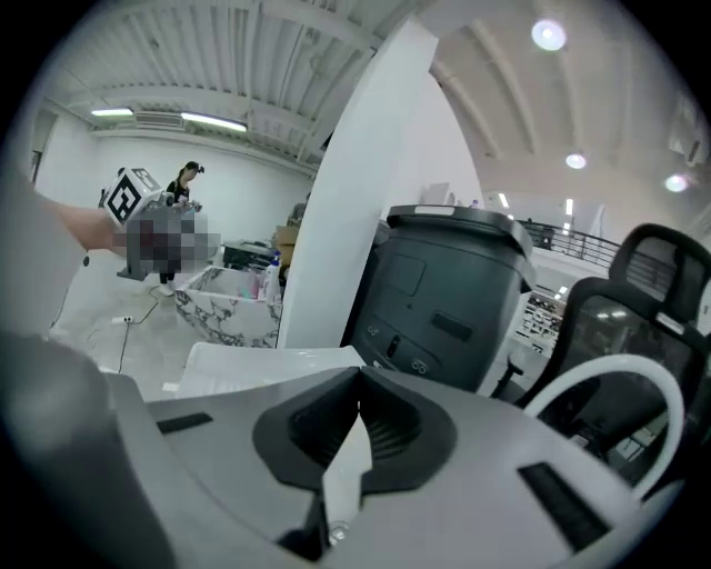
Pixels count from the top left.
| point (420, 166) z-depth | 157.8 centimetres. |
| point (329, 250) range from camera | 56.6 centimetres. |
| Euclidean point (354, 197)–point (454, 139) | 259.6 centimetres. |
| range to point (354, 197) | 54.6 centimetres. |
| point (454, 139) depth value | 177.6 centimetres. |
